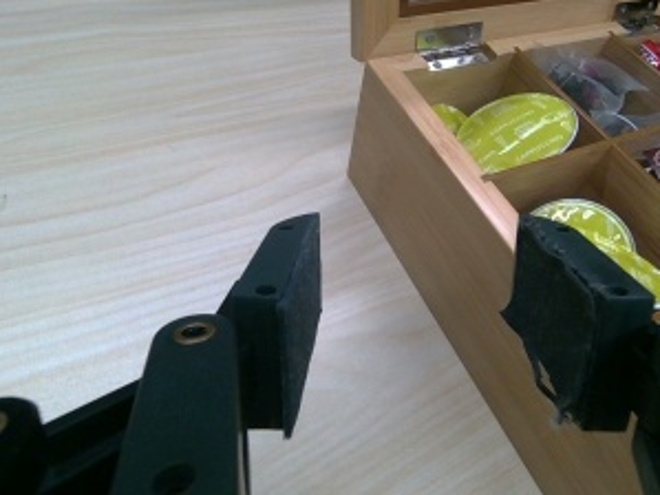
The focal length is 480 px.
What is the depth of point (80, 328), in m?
0.195
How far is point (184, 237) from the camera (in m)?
0.229
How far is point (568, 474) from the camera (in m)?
0.165
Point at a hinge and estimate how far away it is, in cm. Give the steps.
Location: (451, 47)
Edge pixels: (450, 28), (457, 65)
Size in the image = √((457 − 450)² + (65 − 28)²) = 38 px
True size ≈ 1.8 cm
Distance from the camera = focal length × true size ÷ size in the image = 480 × 1.8 ÷ 38 = 22.7 cm
